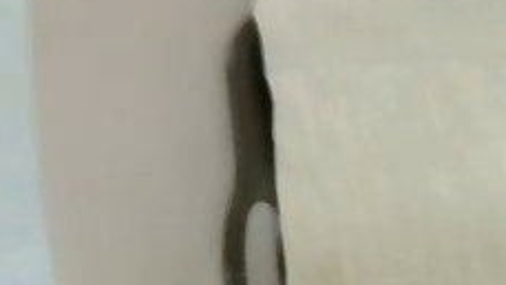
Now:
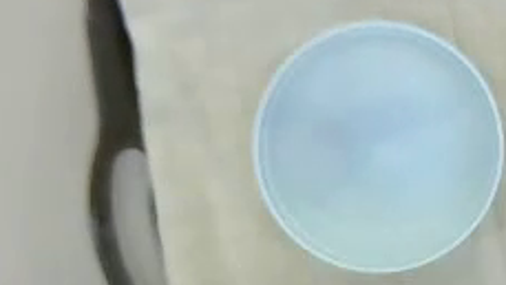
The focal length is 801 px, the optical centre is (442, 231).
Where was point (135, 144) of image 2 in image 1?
[268, 197]
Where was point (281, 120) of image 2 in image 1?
[419, 184]
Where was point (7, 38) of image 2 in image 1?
[132, 82]
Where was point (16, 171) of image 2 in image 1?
[133, 219]
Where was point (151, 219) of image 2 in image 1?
[275, 277]
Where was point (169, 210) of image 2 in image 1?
[298, 268]
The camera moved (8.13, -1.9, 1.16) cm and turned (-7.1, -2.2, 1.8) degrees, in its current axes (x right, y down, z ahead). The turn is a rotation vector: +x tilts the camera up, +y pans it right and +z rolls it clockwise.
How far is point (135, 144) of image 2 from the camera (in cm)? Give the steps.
Same point in image 1: (268, 197)
Lens distortion: too large to triangulate
Depth ~ 39.5 cm
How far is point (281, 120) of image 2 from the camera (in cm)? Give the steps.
Same point in image 1: (419, 184)
Lens distortion: small
Corrected for the turn = (419, 184) rotated by (7.1, 2.2, -1.8) degrees = (447, 83)
Shift in x = 447 - 281 = 166 px
Pixels from centre = 447 - 442 = 5 px
Depth = (focal length * move right - pixels from centre * move ahead) / shift = (801 * 8.13 - 5 * 1.16) / 166 = (6512.13 - 5.8) / 166 = 6506.33 / 166 = 39.2 cm
